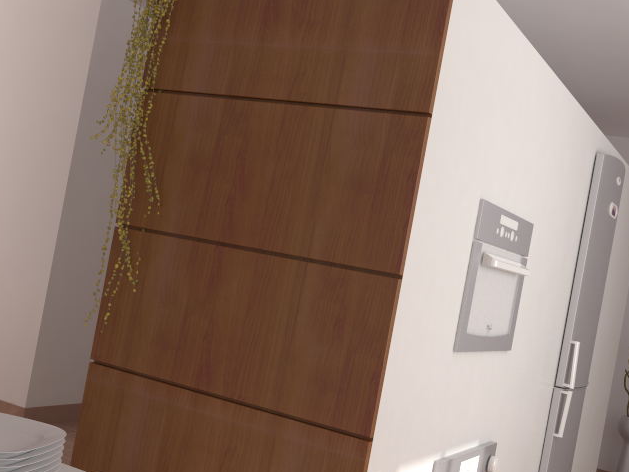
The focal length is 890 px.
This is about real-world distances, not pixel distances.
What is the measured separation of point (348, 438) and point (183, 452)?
0.49 meters

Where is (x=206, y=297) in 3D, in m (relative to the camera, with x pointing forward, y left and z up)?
(2.39, 0.29, -0.17)

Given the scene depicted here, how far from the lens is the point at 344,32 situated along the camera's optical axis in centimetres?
229

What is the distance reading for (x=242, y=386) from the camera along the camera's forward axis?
7.59 feet

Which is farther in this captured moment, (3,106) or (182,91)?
(3,106)

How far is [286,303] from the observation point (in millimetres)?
2281

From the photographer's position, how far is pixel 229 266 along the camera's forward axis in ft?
7.78

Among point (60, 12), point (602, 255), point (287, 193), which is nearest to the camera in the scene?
point (287, 193)

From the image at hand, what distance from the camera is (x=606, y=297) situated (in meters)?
4.76

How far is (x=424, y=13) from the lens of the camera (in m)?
2.19

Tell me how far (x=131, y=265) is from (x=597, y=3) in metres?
2.41

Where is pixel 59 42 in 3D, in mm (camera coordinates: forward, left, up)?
(5096, 1465, 1111)

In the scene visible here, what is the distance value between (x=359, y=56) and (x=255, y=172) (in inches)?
16.1

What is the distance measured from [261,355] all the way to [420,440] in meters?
0.53

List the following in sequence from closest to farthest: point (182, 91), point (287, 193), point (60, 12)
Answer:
point (287, 193) < point (182, 91) < point (60, 12)

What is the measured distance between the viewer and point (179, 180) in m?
2.48

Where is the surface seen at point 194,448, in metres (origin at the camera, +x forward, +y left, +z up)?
(2.36, 0.32, -0.57)

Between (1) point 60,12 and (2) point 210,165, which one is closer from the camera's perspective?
(2) point 210,165

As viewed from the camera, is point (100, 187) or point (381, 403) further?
point (100, 187)

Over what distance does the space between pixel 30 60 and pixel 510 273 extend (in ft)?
11.2

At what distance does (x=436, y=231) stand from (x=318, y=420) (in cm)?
58

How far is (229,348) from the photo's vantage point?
2.35m

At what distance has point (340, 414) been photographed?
218cm
